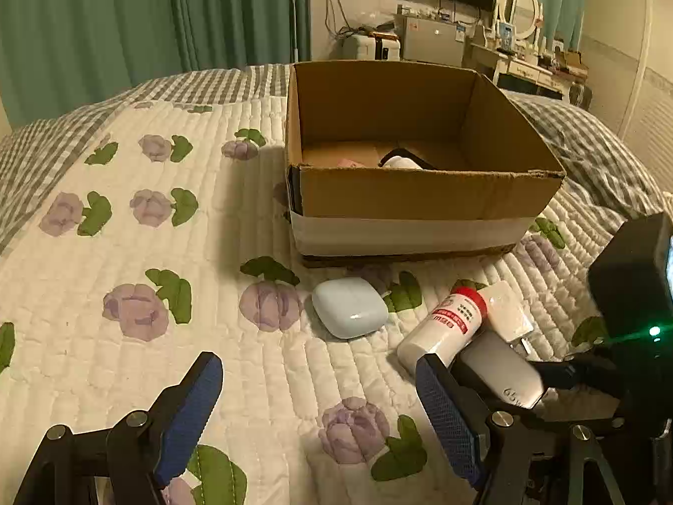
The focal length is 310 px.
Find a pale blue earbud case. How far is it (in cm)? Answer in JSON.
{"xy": [349, 307], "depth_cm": 21.3}
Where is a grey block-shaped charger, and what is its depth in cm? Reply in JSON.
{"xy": [503, 374], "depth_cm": 16.8}
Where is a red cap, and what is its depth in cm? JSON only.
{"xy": [472, 296], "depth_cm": 21.4}
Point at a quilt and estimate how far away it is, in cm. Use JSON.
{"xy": [129, 259], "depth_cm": 19.1}
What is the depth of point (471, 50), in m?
1.540
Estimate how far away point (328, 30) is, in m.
1.601
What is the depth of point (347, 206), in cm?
19.9
